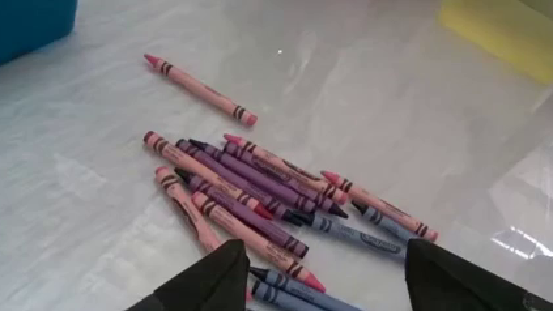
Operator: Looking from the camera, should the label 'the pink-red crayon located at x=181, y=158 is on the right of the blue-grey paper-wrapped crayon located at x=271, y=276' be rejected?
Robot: yes
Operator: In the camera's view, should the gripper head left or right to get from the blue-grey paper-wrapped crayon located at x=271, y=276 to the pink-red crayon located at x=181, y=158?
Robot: left
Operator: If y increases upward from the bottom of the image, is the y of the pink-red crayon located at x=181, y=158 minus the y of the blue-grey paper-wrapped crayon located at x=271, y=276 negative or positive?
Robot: positive
